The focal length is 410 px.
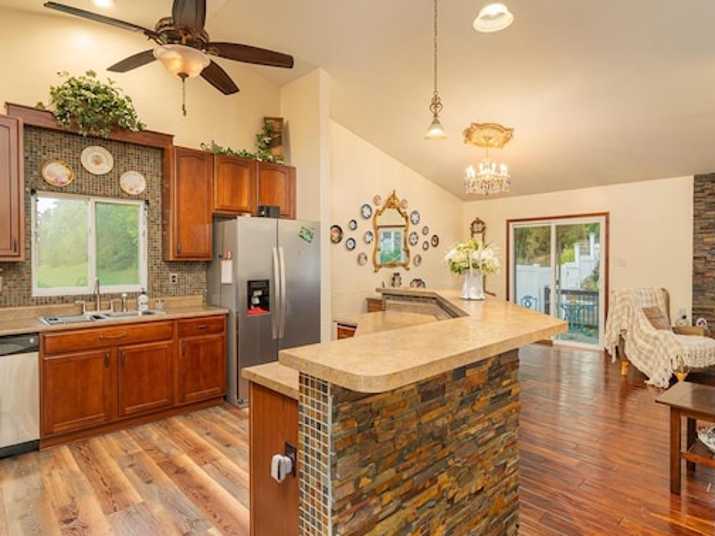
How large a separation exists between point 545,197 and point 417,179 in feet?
6.86

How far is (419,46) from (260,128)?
2114mm

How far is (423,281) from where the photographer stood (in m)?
6.82

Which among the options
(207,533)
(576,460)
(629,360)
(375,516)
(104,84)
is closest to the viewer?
(375,516)

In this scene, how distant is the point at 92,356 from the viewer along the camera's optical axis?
3335 millimetres

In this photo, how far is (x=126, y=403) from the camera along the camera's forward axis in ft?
11.5

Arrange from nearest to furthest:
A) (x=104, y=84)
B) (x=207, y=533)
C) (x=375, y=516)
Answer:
(x=375, y=516), (x=207, y=533), (x=104, y=84)

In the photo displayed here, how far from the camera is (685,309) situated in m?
5.28

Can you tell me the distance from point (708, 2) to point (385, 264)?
4.43 meters

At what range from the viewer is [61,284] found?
3.77 metres

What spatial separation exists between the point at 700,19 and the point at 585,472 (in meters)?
3.28

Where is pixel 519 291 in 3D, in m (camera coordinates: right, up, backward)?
(2.82, -0.41, -7.01)

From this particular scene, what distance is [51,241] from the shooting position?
373 cm

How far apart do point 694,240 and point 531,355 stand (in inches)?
102

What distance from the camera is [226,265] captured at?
13.6 ft

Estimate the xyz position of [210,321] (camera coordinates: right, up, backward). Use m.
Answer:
(-1.39, -0.51, -4.00)

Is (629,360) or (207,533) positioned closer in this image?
(207,533)

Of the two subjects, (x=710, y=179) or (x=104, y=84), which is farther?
(x=710, y=179)

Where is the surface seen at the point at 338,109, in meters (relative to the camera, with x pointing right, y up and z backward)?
(-0.24, 2.05, -5.37)

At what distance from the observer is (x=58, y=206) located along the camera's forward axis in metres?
3.74

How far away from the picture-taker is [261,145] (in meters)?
4.83

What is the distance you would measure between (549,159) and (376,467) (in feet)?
17.3

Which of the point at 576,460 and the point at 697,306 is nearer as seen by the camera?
the point at 576,460
